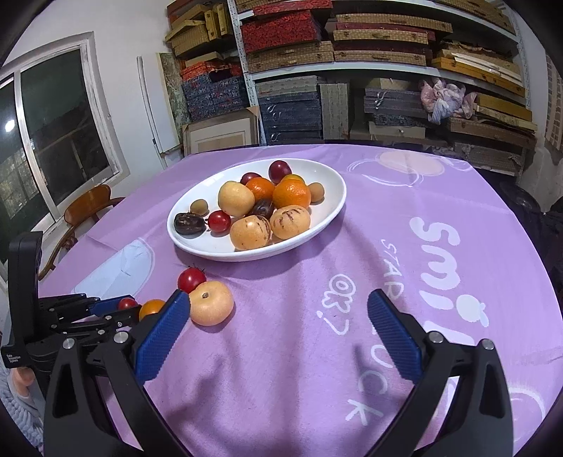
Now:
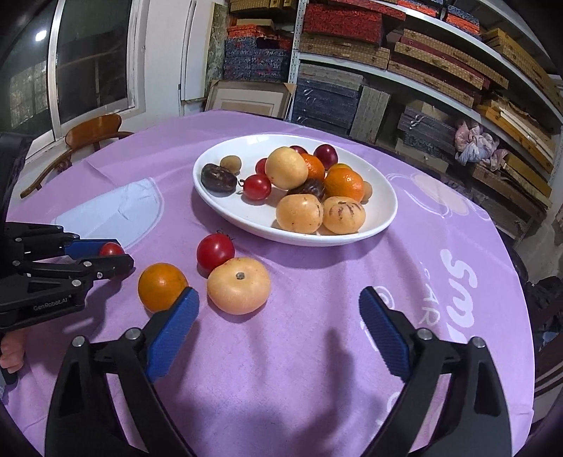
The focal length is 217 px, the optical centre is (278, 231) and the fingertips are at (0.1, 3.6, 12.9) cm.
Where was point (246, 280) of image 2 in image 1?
[209, 297]
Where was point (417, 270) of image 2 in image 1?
[374, 249]
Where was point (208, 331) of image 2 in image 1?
[193, 343]
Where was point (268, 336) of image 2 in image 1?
[238, 338]
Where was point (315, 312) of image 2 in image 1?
[276, 311]
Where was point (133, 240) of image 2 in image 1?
[136, 290]
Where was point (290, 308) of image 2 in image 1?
[256, 312]
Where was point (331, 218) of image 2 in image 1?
[276, 228]
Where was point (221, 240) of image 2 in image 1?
[193, 273]
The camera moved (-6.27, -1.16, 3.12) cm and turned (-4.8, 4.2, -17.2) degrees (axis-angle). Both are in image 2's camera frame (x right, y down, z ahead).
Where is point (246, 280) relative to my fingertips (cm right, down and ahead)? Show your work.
Same point in image 1: (209, 297)
Lens distortion: too large to triangulate
Depth ≈ 14.1 cm
Right of the camera = (x − centre x) × depth ÷ focal length = (246 − 278) × 14.1 ÷ 217 = -2.1 cm
Down from the camera = (y − centre y) × depth ÷ focal length = (280 − 231) × 14.1 ÷ 217 = 3.2 cm
From the fingertips = (right, down, depth) − fingertips = (-2.1, 3.2, 14.1) − (0.1, 3.6, 12.9) = (-2.2, -0.4, 1.2) cm
Would closing now pinch that exact spot? maybe
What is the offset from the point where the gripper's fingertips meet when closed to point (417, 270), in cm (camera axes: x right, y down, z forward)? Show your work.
Same point in image 1: (374, 249)
Lens distortion: too large to triangulate
Depth ≈ 18.2 cm
Right of the camera ≈ 13.9 cm
Down from the camera ≈ 4.0 cm
From the fingertips = (right, down, depth) − fingertips = (13.9, 4.0, 18.2) − (0.1, 3.6, 12.9) = (13.8, 0.4, 5.3) cm
Would closing now pinch that exact spot? no
